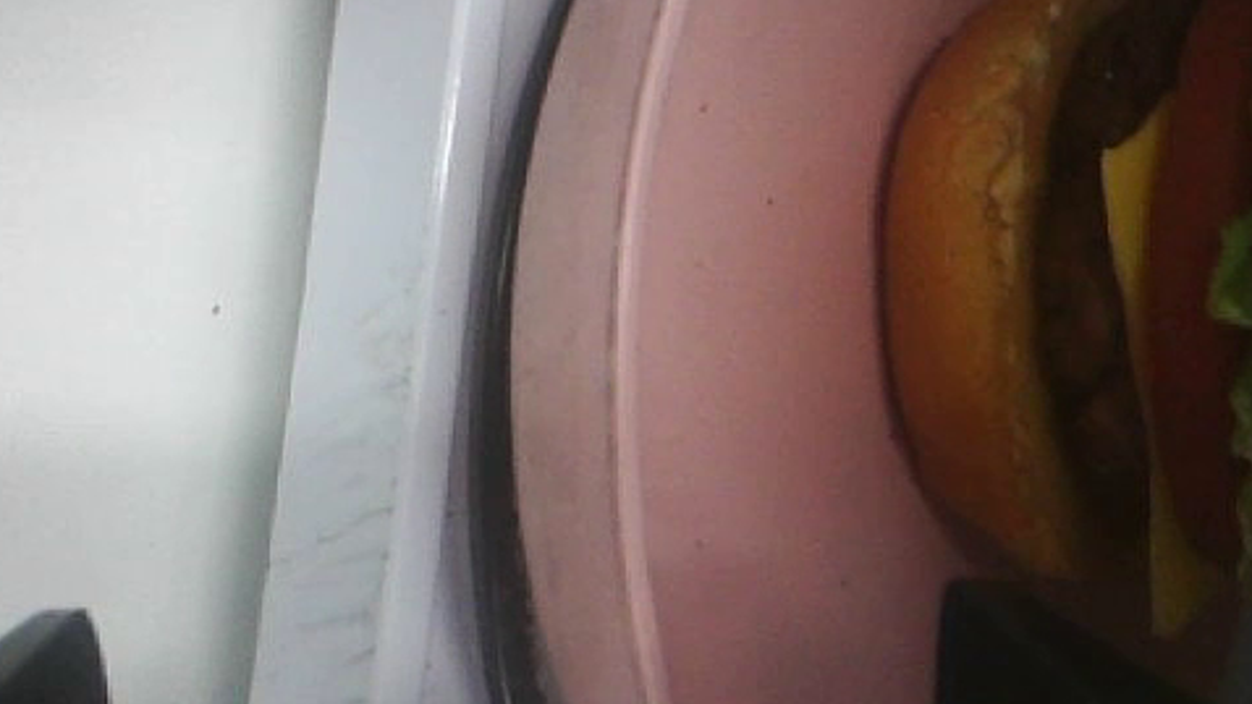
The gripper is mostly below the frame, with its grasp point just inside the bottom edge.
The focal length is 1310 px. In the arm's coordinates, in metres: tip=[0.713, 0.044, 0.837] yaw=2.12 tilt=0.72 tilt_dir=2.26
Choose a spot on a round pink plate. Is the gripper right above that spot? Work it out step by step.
Round pink plate: at (742, 561)
Spot straight below the gripper: (75, 435)
Error right in the image ~ 0.075 m
Error up in the image ~ -0.021 m
Image right, in the arm's axes = (cos(yaw), sin(yaw)) = (cos(2.12), sin(2.12)) = (-0.522, 0.853)
Image up, in the arm's axes = (-sin(yaw), cos(yaw)) = (-0.853, -0.522)
Move = error right * image right + error up * image up = 0.075 * (-0.522, 0.853) + (-0.021) * (-0.853, -0.522) = (-0.021, 0.075) m
Target = tip + move = (0.713, 0.044) + (-0.021, 0.075) = (0.692, 0.119) m
Length of the move = sqrt((-0.021)**2 + 0.075**2) = 0.078 m
Lined up (within 0.02 m)? 0.078 >= 0.02, so no
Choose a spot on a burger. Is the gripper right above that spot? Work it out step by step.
Burger: at (1114, 202)
Spot straight below the gripper: (75, 435)
Error right in the image ~ 0.107 m
Error up in the image ~ 0.034 m
Image right, in the arm's axes = (cos(yaw), sin(yaw)) = (cos(2.12), sin(2.12)) = (-0.522, 0.853)
Image up, in the arm's axes = (-sin(yaw), cos(yaw)) = (-0.853, -0.522)
Move = error right * image right + error up * image up = 0.107 * (-0.522, 0.853) + 0.034 * (-0.853, -0.522) = (-0.085, 0.074) m
Target = tip + move = (0.713, 0.044) + (-0.085, 0.074) = (0.628, 0.118) m
Length of the move = sqrt((-0.085)**2 + 0.074**2) = 0.113 m
Lined up (within 0.02 m)? 0.113 >= 0.02, so no
